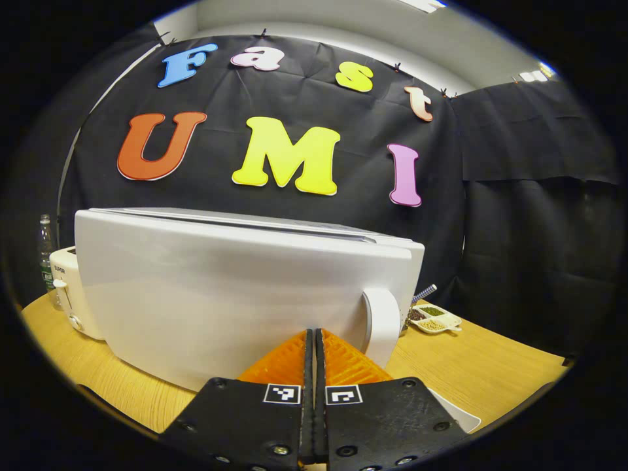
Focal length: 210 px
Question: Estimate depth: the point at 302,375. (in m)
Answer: Somewhere near 0.080 meters.

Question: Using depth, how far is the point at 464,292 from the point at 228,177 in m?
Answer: The distance is about 1.123 meters.

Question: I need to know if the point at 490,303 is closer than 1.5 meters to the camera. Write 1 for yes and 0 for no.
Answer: 1

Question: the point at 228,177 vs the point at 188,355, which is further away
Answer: I think the point at 228,177.

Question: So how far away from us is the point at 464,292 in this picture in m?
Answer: About 0.773 meters.

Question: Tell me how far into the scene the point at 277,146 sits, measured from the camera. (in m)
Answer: About 0.634 meters from the camera.

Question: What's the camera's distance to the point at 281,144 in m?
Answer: Close to 0.638 meters.

